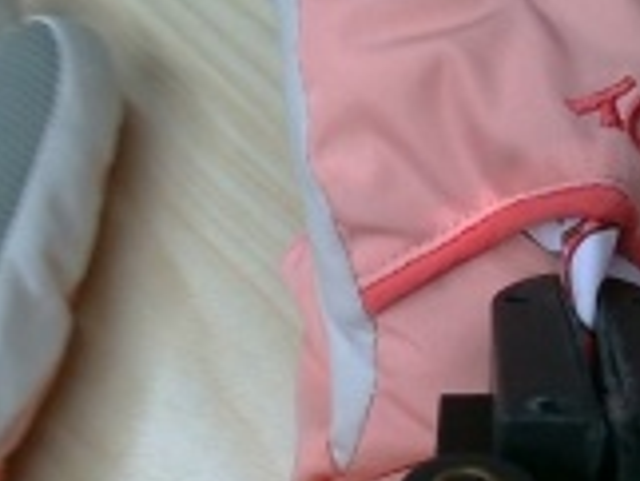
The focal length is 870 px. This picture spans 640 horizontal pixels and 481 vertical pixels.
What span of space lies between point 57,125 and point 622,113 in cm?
11.0

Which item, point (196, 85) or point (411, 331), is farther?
point (196, 85)

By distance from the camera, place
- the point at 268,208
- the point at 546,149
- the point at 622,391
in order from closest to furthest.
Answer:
the point at 622,391, the point at 546,149, the point at 268,208

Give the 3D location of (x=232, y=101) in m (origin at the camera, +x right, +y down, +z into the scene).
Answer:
(-0.017, -0.029, 0.187)

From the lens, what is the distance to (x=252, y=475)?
158 mm

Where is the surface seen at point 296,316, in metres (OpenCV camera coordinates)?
(-0.004, 0.014, 0.165)

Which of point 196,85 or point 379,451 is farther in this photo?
point 196,85

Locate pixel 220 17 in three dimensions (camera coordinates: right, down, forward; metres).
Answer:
(-0.020, -0.048, 0.196)

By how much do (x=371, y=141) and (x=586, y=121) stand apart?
0.088 ft

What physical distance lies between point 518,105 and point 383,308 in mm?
29

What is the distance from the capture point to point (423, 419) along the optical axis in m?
0.10

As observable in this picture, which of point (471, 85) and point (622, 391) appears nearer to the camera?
point (622, 391)

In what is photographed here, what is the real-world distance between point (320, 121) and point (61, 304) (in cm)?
7.6

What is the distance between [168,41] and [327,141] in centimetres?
9.7

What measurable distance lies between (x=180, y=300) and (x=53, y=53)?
0.169ft

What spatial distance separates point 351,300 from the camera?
0.356 ft

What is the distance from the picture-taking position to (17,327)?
16.3cm

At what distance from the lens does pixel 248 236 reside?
0.17m

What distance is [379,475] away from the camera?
104 mm

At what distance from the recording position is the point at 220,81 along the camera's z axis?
0.19 m

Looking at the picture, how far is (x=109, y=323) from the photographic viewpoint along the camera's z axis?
180mm

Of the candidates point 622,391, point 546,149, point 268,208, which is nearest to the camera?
point 622,391

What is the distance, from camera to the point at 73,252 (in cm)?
17.0
